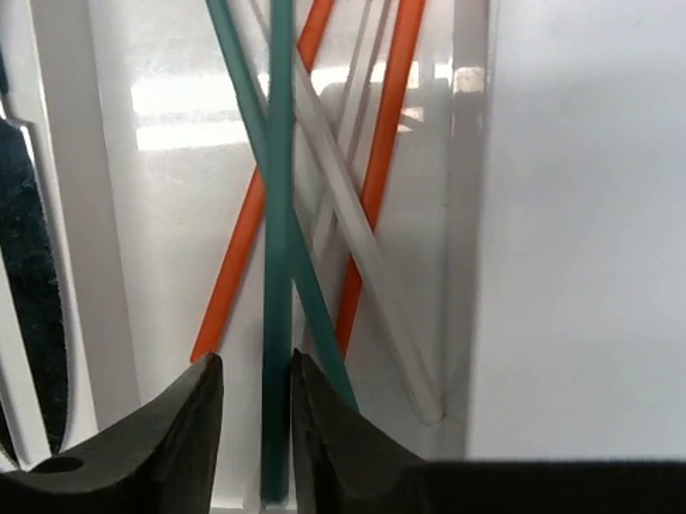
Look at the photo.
**Question:** lateral offset of the teal chopstick at pixel column 217, row 6 from the gripper fingers? In millimeters, please.
**Answer:** left 10 millimetres

**Question:** Along the approach vector, what's the offset from the TCP to the teal chopstick at pixel column 217, row 6?
(a) 24 millimetres (b) 49 millimetres (c) 34 millimetres (d) 70 millimetres
**Answer:** (d)

